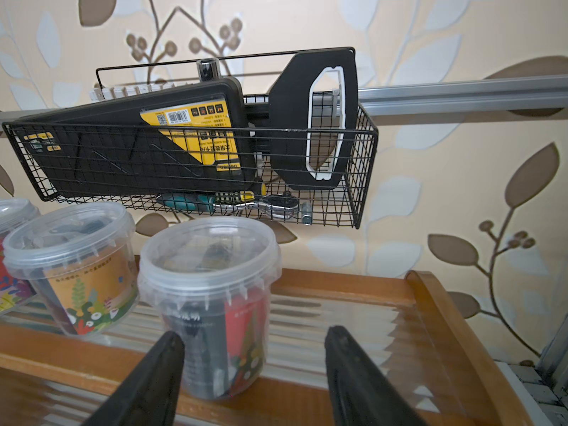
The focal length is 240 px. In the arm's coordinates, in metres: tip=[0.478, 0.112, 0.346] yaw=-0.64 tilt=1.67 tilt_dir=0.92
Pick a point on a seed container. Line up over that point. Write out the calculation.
Seed container: pixel (209, 302)
Spot straight below the gripper: (258, 415)
Gap right in the picture: about -0.016 m
Gap up in the picture: about 0.006 m
Picture right, in the arm's axes = (cos(yaw), sin(yaw)) = (cos(-0.64), sin(-0.64)) = (0.802, -0.597)
Picture up, in the arm's axes = (-sin(yaw), cos(yaw)) = (0.597, 0.802)
Move = gap right * picture right + gap up * picture up = -0.016 * (0.802, -0.597) + 0.006 * (0.597, 0.802) = (-0.009, 0.014) m
New position = tip + move = (0.478, 0.112) + (-0.009, 0.014) = (0.469, 0.126) m
Distance to move = sqrt((-0.009)^2 + 0.014^2) = 0.017 m
Lined up before moving (within 0.02 m)? 0.017 < 0.02, so yes
